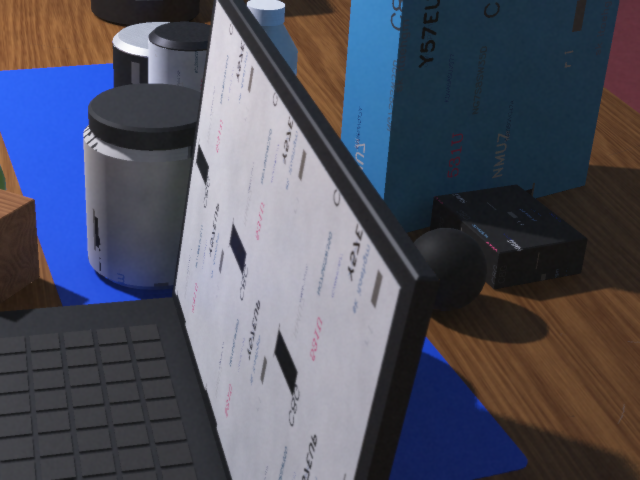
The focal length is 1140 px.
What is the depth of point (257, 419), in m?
0.510
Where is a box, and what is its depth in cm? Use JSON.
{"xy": [513, 234], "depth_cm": 77.8}
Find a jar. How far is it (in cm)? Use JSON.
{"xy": [138, 180], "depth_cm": 69.5}
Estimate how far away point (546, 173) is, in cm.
89.1
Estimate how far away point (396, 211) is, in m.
0.816
